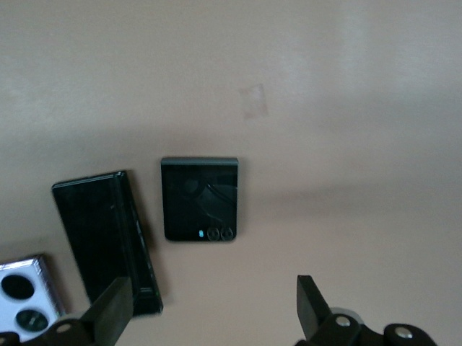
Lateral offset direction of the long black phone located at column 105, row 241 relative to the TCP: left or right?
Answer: Left
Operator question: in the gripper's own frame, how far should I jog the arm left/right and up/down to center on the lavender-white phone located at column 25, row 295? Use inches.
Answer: 7.9 inches to the left and 2.7 inches down
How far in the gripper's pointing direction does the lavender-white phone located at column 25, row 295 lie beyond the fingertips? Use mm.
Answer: 111 millimetres
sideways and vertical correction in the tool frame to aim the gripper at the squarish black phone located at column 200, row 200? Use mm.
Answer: 21 millimetres to the left and 30 millimetres up
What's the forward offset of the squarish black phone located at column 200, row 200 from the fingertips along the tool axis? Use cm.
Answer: 10.7 centimetres
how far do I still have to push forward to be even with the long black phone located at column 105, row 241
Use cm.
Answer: 10.9 centimetres
